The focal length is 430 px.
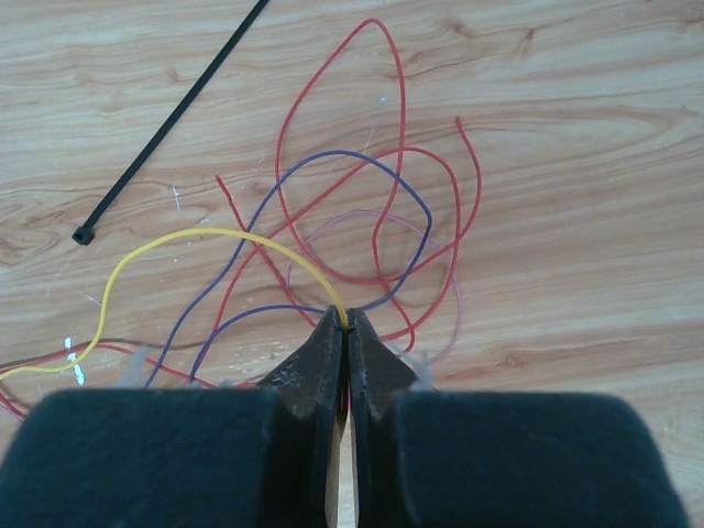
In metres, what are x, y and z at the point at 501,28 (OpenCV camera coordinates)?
(0.084, -0.129, 0.235)

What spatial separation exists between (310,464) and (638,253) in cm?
23.1

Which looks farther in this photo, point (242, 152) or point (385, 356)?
point (242, 152)

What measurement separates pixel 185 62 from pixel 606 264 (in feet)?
0.84

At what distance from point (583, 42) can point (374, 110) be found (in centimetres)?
12.1

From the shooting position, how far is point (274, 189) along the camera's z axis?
0.23m

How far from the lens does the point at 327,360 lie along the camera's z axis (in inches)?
3.75

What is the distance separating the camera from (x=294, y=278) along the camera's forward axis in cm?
22.7

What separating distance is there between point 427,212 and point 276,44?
12.7 cm

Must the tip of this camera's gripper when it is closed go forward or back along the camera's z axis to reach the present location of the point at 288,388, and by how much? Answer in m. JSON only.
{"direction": "back", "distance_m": 0.070}

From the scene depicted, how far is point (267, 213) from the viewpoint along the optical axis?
0.758ft

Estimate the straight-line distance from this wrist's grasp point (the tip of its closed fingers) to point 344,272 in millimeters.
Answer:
79

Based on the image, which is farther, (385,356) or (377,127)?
(377,127)

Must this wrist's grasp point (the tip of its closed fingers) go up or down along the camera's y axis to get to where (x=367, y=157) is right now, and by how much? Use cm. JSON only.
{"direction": "up", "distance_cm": 7.5}

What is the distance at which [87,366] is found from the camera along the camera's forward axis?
227 millimetres

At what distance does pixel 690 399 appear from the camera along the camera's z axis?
21.4cm

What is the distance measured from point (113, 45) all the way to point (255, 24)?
0.08 metres

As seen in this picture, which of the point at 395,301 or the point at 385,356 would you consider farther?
the point at 395,301

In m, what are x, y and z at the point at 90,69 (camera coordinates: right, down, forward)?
(-0.148, -0.110, 0.243)

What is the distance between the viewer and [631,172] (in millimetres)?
225

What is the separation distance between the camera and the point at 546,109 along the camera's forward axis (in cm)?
23.0

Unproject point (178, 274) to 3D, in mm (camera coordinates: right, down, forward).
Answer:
(-92, 7, 230)

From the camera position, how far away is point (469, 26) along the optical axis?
236 mm

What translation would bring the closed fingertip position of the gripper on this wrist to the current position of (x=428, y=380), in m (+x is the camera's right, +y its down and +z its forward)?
(0.047, 0.042, 0.071)

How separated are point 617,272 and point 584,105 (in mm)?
92
